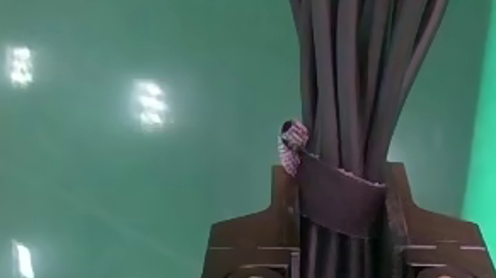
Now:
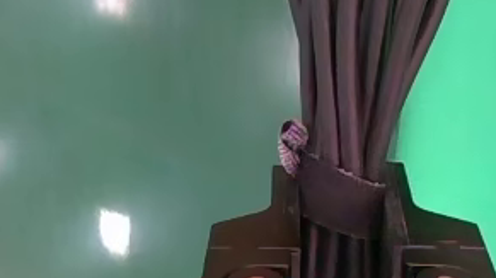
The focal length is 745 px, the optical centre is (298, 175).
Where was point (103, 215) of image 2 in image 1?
out of view
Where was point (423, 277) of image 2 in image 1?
on the gripper
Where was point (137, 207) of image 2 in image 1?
out of view
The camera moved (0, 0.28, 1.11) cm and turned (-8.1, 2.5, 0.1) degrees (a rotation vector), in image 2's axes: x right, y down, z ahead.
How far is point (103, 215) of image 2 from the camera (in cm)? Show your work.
Same point in image 1: out of view, so can't triangulate
Depth ≈ 62.7 cm
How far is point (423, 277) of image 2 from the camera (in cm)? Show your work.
Same point in image 1: it moves with the camera, so can't triangulate
Depth ≈ 12.4 cm
